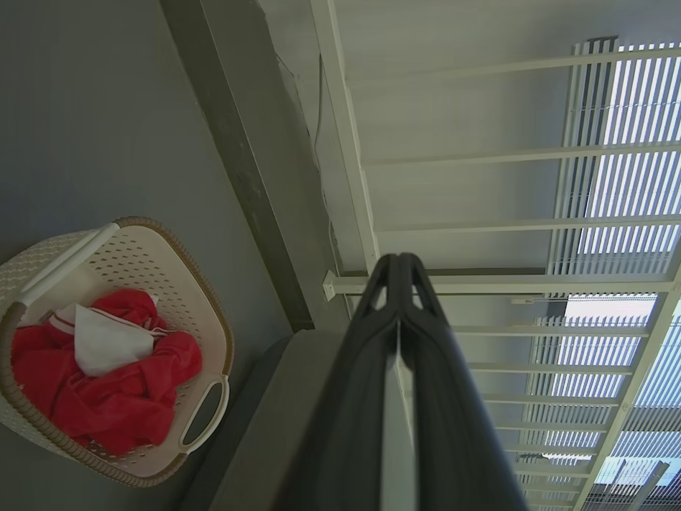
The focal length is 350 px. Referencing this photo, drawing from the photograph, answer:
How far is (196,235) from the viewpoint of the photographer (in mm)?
701

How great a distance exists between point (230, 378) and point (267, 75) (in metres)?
0.675

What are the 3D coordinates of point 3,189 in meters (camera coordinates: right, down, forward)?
(-0.373, -0.073, 0.415)

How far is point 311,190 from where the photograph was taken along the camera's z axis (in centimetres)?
103.1

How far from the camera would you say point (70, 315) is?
0.437 m

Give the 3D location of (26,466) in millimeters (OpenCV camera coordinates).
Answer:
(-360, 243, 429)

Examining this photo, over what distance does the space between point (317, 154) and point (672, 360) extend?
58.03 inches

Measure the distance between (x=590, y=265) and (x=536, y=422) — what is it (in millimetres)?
715

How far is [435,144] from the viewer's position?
0.980 meters

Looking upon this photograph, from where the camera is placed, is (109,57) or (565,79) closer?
(109,57)

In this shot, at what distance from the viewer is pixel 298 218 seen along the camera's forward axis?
0.947 metres

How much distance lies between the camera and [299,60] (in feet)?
2.942

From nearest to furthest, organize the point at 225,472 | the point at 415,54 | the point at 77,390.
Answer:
the point at 77,390, the point at 225,472, the point at 415,54

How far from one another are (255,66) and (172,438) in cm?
69.8

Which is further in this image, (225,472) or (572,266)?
(572,266)

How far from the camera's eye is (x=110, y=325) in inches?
17.84

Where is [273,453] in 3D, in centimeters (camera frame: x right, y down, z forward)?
(-11.1, 33.1, 60.9)

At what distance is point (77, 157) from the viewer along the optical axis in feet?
1.615

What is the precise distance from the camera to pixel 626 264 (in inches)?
35.99

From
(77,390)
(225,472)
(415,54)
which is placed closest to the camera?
(77,390)

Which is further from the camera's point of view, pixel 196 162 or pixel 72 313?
pixel 196 162

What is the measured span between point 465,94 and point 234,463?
3.163ft

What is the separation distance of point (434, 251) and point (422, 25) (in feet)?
2.109
